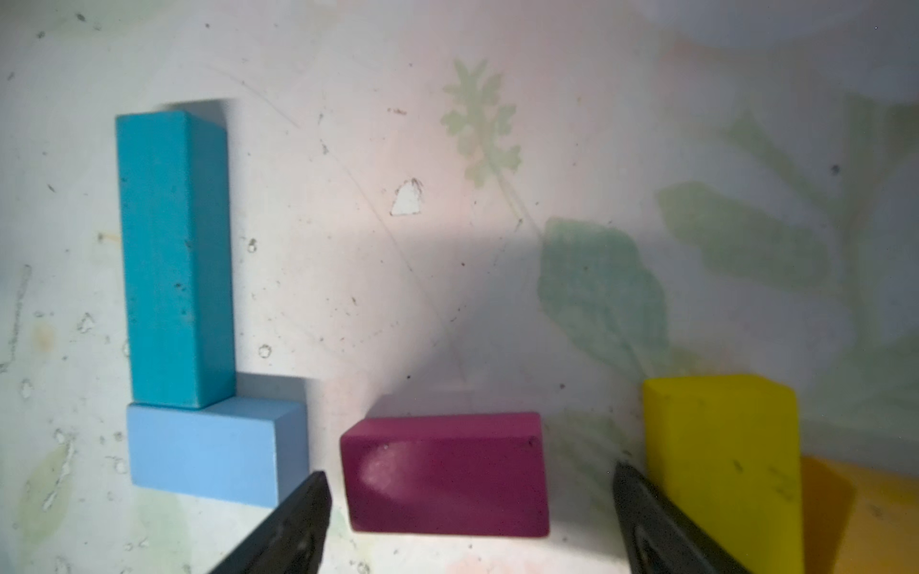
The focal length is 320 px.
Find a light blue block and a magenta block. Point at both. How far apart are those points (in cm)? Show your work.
Light blue block: at (203, 447), depth ≈ 10.4 cm
Magenta block: at (444, 475), depth ≈ 9.0 cm
Difference across the image ≈ 7.9 cm
Depth difference = 10.4 - 9.0 = 1.4 cm
Straight-line distance = √(difference across the image² + depth difference²) = √(7.9² + 1.4²) = 8.0 cm
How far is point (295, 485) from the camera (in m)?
0.107
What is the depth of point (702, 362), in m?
0.089
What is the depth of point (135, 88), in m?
0.120
